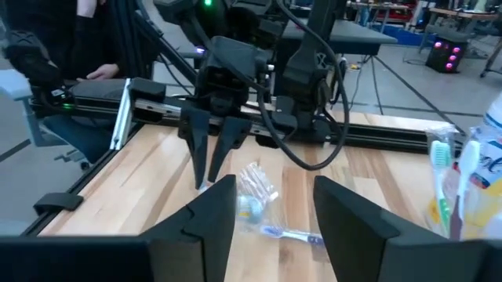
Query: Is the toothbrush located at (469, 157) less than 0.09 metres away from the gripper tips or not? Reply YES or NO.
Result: NO
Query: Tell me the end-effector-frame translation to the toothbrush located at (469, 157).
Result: right: 0.197 metres, down: 0.042 metres and forward: 0.123 metres
